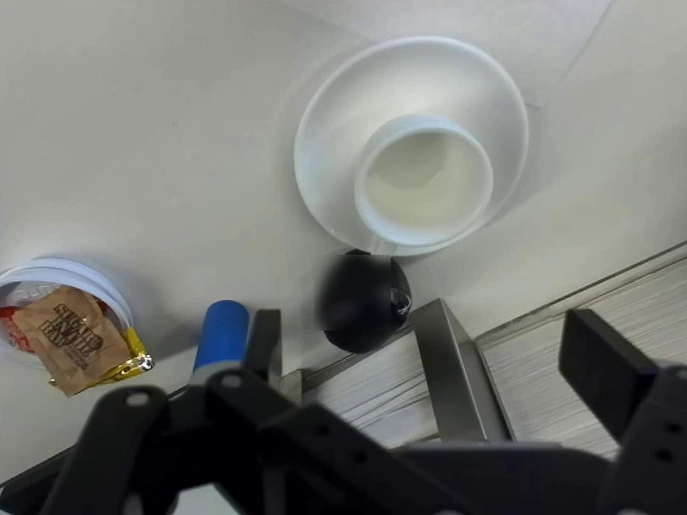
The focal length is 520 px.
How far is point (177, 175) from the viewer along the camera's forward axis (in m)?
0.291

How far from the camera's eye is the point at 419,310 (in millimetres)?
357

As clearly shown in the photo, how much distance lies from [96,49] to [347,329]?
0.194m

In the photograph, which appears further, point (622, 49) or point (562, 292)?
point (562, 292)

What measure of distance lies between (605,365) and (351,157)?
0.168 m

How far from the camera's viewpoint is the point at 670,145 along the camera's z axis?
0.302 meters

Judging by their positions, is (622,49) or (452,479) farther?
(622,49)

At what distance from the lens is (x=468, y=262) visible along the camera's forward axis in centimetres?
33.9

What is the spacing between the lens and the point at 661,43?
0.268 metres

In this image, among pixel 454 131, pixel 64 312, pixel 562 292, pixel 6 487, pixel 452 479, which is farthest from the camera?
pixel 6 487

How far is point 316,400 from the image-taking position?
36.7cm

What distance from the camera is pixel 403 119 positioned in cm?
24.9

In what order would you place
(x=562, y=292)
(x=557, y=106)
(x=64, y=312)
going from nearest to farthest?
(x=557, y=106)
(x=64, y=312)
(x=562, y=292)

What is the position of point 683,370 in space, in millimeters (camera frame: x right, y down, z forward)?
(76, 26, 121)

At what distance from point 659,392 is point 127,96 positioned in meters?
0.257

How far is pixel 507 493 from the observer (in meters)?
0.086

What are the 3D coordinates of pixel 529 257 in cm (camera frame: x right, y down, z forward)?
(11.9, 0.0, 34.0)

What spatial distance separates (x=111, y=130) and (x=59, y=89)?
0.098 ft

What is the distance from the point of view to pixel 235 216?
0.308 metres

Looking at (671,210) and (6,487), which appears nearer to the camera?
(671,210)

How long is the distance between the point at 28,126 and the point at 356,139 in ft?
0.560

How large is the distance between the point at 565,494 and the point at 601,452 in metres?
0.243

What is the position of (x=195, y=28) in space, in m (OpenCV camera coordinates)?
(-0.070, -0.109, 0.247)
